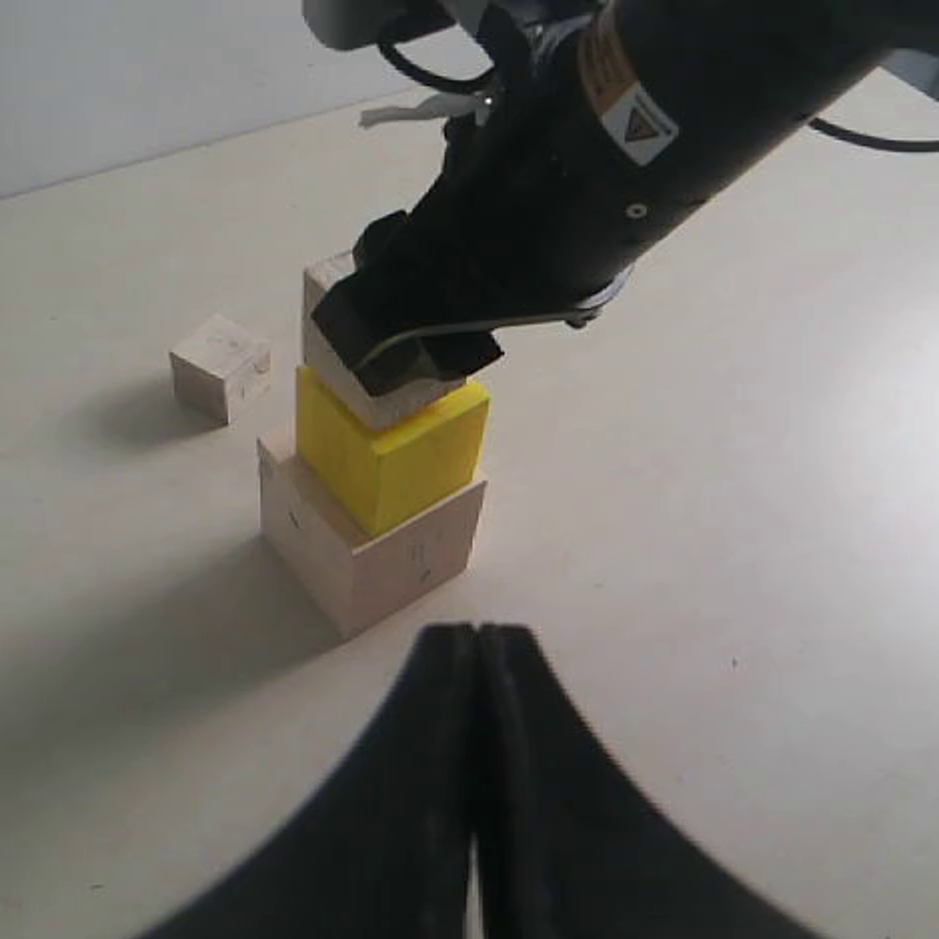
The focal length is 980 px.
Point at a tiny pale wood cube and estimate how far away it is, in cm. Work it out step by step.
Location: (221, 365)
Edges: (186, 405), (250, 333)
Size in the image = sqrt((250 - 186)^2 + (405 - 333)^2) = 96 px
Actual size ≈ 5.6 cm
Distance from the camera = focal length * actual size / size in the image = 980 * 5.6 / 96 = 57.2 cm
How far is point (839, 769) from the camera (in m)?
0.477
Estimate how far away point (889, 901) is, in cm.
43.9
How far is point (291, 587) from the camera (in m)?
0.505
